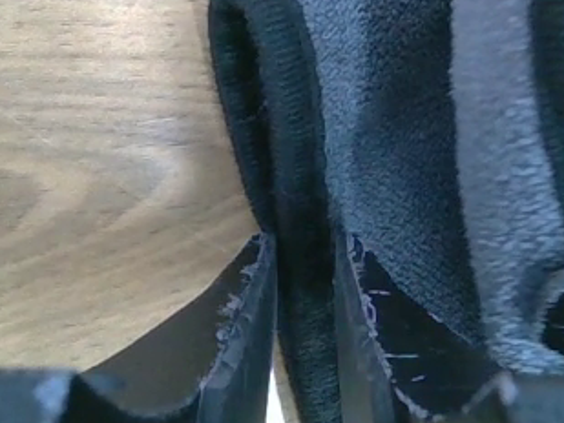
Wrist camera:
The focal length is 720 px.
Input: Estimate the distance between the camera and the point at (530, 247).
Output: Roughly 118 millimeters.
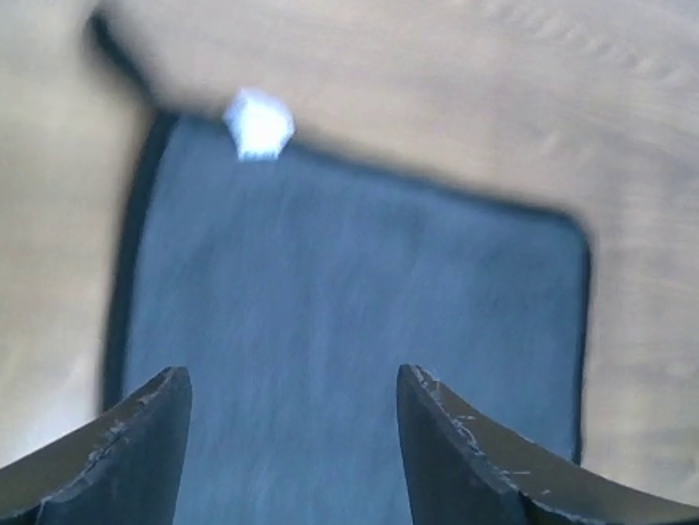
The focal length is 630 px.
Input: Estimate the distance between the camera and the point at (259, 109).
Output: Roughly 296 millimeters.
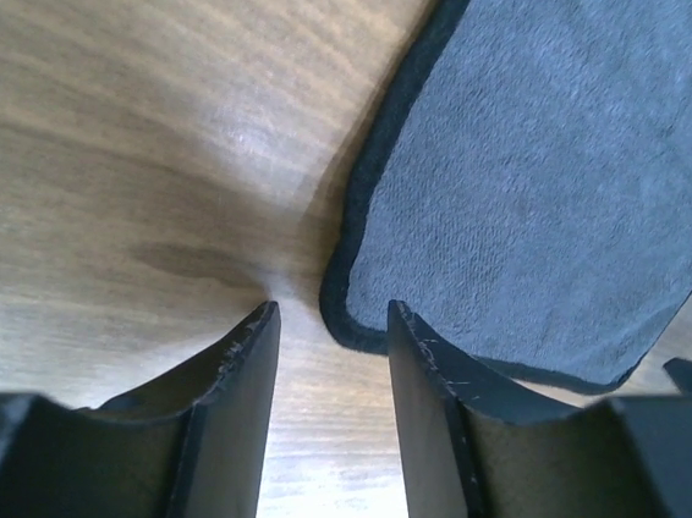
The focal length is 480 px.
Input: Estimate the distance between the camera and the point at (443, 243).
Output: Roughly 179 millimeters.
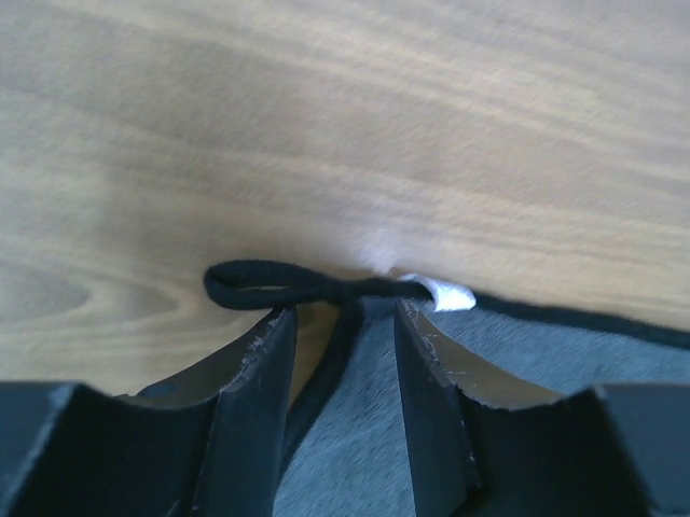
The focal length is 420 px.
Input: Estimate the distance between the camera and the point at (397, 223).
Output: Roughly 165 millimeters.
